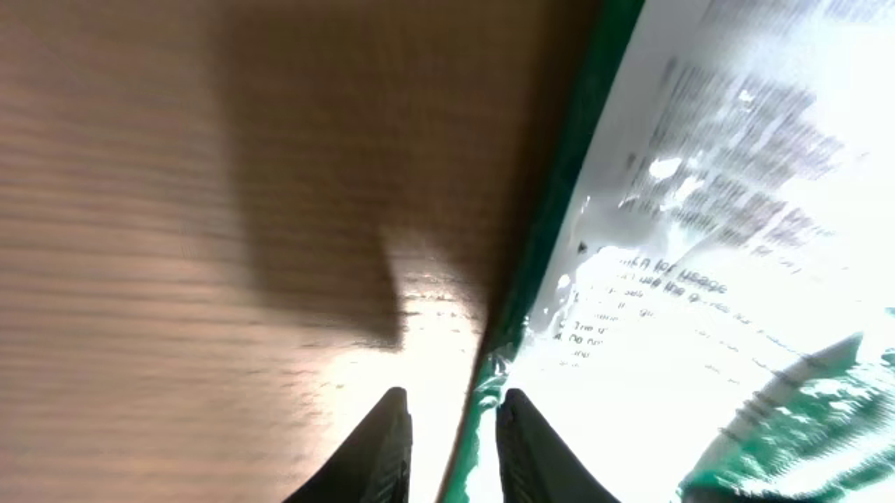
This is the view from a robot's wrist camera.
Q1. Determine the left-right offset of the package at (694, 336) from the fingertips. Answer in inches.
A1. 2.4 in to the right, roughly.

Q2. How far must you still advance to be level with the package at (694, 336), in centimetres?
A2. 2.2 cm in the pointing direction.

